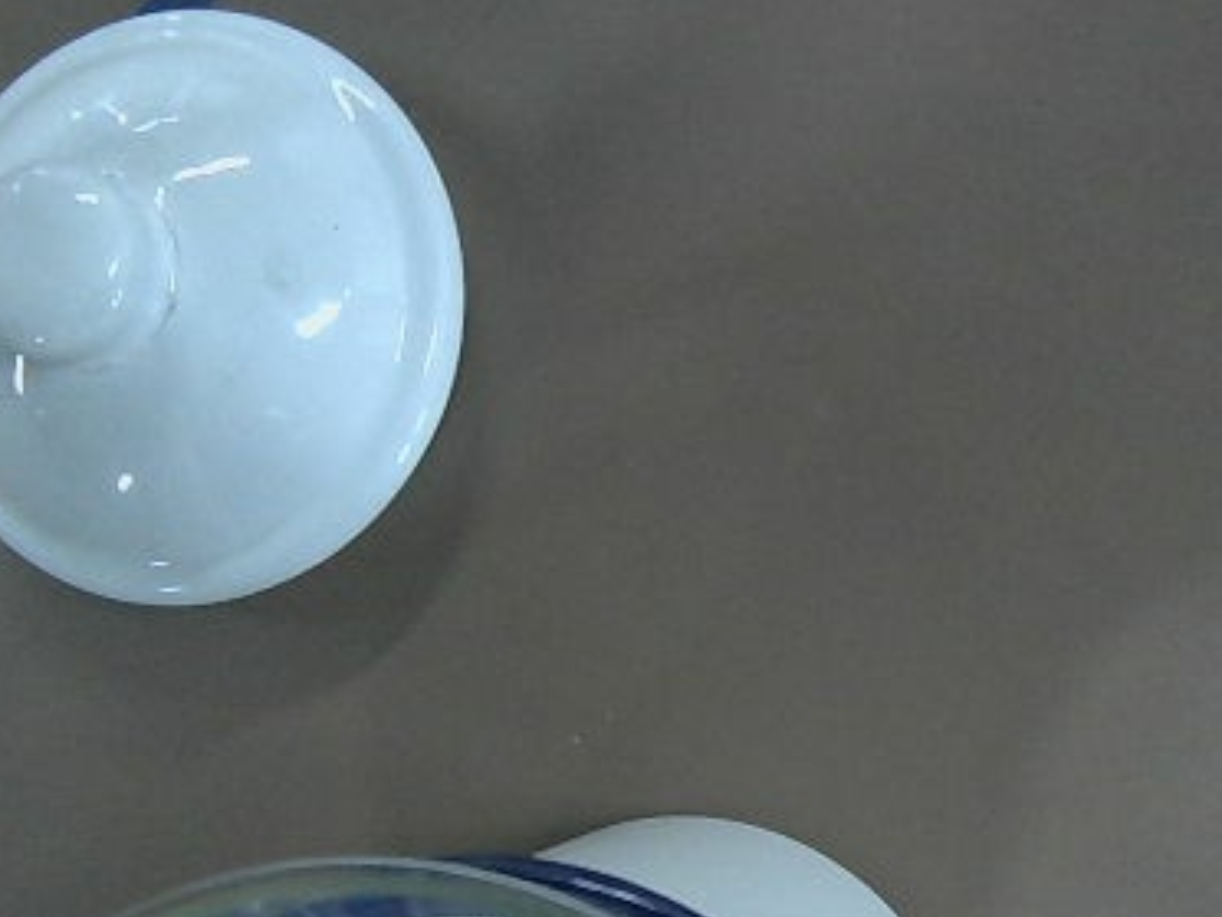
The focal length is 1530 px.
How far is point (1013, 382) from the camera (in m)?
0.257
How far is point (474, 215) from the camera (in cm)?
27.4
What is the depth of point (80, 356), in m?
0.244
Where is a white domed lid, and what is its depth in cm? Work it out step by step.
Position in the image: (188, 300)
Edge pixels: (185, 14), (185, 603)
Size in pixels = 603 - 14 = 589 px
Real size ≈ 10.3 cm
Distance from the camera = focal length * real size / size in pixels = 1530 * 10.3 / 589 = 26.8 cm
